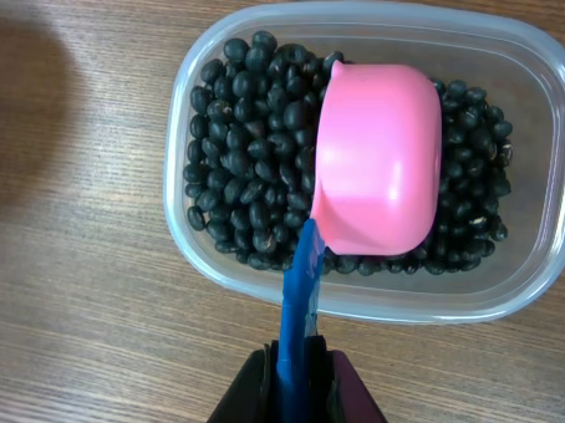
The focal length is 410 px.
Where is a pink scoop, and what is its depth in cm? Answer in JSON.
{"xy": [380, 142], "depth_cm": 13.2}
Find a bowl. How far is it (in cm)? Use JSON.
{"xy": [487, 50], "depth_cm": 15.4}
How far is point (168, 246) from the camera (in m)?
0.243
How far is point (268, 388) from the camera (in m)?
0.076
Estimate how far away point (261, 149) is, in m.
0.162
